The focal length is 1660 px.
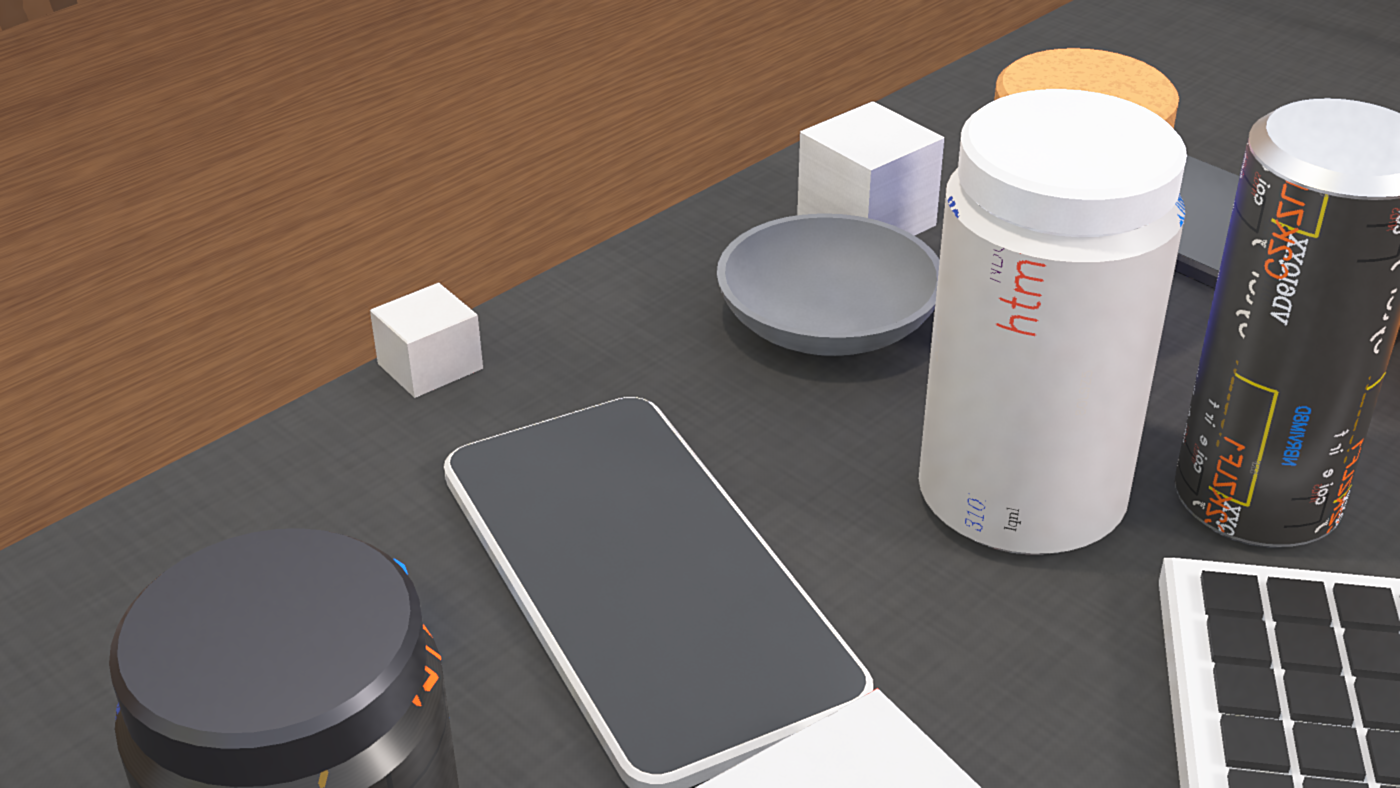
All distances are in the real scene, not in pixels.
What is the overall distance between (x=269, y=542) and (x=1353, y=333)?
0.305 meters

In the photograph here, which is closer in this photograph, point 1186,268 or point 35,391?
point 1186,268

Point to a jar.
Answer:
(1049, 317)

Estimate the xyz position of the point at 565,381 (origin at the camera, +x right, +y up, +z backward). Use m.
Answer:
(-0.048, 0.004, -0.599)

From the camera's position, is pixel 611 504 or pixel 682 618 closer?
pixel 682 618

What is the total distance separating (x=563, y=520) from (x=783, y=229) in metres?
0.175

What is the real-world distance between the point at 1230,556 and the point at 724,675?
0.558ft

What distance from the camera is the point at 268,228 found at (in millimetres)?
2268

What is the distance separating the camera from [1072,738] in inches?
18.28

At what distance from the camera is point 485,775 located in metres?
0.455

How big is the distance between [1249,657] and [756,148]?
6.640 feet

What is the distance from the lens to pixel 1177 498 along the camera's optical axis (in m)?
0.546

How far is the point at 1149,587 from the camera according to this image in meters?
0.512

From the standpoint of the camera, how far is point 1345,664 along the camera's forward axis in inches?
18.39

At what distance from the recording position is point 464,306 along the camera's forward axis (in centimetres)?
59.4

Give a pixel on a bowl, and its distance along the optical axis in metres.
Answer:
(829, 282), 0.642 metres

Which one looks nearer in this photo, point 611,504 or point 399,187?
point 611,504

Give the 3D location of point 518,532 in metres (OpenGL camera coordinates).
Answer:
(-0.057, -0.043, -0.522)

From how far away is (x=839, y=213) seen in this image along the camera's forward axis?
664 millimetres
